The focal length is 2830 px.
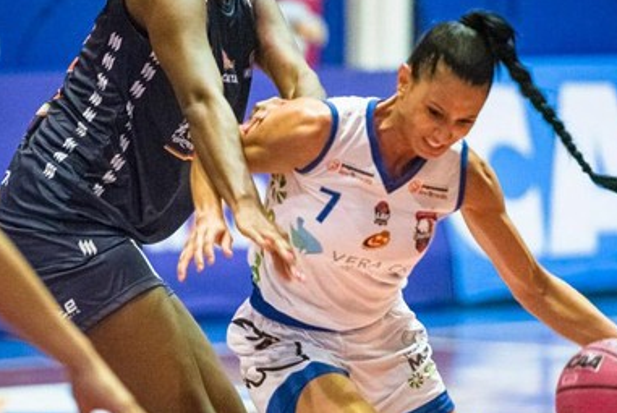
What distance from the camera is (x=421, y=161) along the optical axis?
801 centimetres

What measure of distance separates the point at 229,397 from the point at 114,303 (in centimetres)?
56

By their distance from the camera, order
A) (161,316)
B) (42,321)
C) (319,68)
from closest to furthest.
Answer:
1. (42,321)
2. (161,316)
3. (319,68)

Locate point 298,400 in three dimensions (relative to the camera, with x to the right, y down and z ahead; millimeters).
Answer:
(-27, 530, 7716)

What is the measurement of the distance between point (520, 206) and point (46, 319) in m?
15.1

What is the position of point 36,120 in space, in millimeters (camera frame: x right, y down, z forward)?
(-789, -249, 8200)

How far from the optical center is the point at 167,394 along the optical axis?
763 centimetres

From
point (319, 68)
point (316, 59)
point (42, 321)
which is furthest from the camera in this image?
point (316, 59)

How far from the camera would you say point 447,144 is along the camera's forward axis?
7684 millimetres

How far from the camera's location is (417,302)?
65.2ft

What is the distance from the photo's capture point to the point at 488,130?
64.7 ft

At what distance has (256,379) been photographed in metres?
7.95

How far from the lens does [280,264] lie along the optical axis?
7047mm

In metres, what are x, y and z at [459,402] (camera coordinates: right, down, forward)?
(0.78, 1.02, 14.70)

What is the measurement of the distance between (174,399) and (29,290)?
9.43 ft

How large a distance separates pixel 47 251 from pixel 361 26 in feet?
55.9

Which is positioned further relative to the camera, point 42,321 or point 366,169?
point 366,169

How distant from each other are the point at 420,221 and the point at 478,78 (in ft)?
2.06

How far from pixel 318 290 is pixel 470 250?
39.4 ft

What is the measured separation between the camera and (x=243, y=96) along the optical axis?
8358 millimetres

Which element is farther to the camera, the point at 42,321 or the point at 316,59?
the point at 316,59

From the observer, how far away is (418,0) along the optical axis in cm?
2508
